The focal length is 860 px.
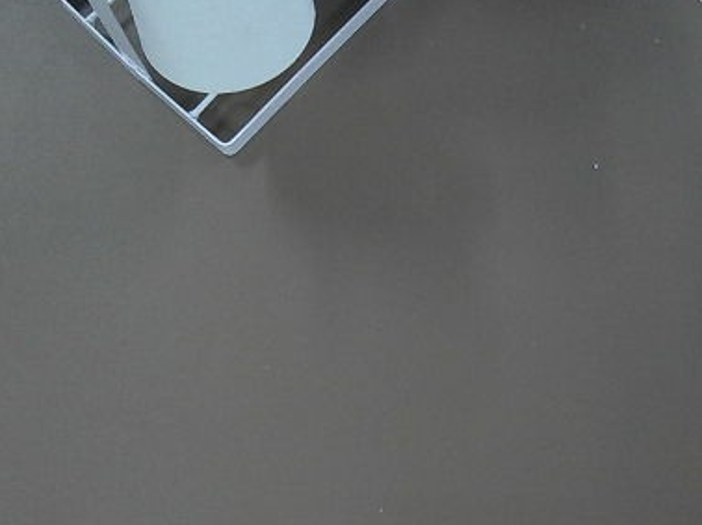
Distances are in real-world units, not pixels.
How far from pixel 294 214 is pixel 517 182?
115mm

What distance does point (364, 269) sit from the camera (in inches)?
17.11

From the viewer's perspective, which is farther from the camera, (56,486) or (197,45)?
(56,486)

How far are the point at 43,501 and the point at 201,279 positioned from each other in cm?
13.1

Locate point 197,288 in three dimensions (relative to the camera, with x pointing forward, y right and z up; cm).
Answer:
(43.4, -7.7, -1.3)

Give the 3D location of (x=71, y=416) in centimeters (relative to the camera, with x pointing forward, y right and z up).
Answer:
(42.1, -13.7, -7.6)

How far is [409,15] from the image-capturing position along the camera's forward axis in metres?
0.466

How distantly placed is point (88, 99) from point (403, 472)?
0.253m

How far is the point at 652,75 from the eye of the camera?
1.494ft

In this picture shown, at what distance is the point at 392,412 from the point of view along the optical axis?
0.418 meters

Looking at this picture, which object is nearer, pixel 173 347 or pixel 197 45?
pixel 197 45

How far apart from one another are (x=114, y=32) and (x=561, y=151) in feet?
0.749

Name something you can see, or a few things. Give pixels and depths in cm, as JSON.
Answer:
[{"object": "cup rack", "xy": [229, 147], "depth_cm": 44.2}]

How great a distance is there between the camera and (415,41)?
0.463 m

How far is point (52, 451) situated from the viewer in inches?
16.43

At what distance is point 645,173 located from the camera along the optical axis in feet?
1.453

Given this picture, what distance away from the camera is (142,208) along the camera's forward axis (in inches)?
17.53

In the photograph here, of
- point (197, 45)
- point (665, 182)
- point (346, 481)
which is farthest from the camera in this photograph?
point (665, 182)
